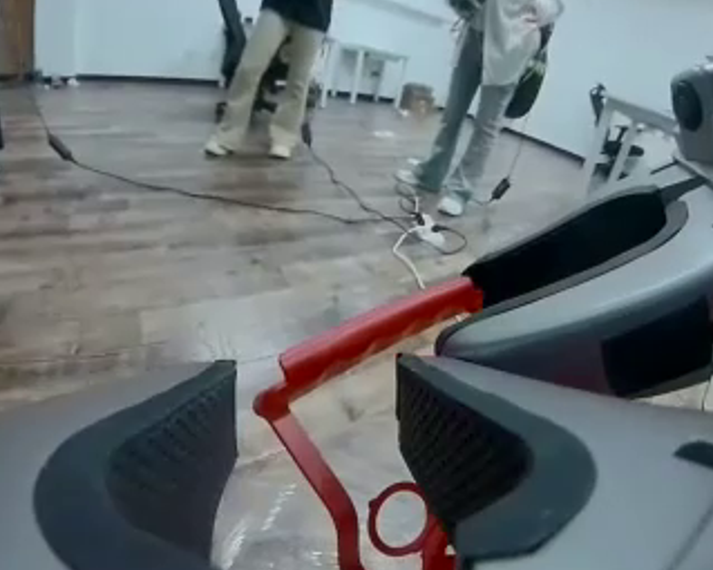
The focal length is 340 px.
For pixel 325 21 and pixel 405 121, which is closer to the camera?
pixel 325 21

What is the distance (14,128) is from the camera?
1247 millimetres

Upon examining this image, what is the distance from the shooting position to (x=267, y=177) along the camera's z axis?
1.46m

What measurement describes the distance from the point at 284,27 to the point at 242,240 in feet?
3.76

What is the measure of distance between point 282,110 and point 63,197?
1207mm

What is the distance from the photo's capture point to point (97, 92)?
216.9 cm

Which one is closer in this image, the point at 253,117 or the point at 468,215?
the point at 468,215

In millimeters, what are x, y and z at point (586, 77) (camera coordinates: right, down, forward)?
(3049, -2427, 3389)

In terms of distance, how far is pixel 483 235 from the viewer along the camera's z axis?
1506 millimetres

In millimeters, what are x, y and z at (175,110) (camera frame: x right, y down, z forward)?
(-1376, -1270, 2097)

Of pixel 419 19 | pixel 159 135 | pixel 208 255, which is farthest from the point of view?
pixel 419 19

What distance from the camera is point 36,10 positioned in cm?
164.5

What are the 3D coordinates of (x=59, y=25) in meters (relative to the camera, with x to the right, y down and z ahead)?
(-2.859, -2.304, 1.861)

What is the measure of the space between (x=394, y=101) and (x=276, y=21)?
3.51 meters

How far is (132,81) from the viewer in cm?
274.6

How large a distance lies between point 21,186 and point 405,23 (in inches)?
190.94

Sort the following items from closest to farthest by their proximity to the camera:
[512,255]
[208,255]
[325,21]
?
1. [512,255]
2. [208,255]
3. [325,21]

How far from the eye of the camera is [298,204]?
4.322 ft

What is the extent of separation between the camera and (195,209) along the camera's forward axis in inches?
43.69

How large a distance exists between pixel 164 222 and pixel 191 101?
6.893 ft

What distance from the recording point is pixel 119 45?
2.40 metres

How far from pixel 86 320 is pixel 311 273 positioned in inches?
23.64

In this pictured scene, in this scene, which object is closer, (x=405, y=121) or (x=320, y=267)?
(x=320, y=267)
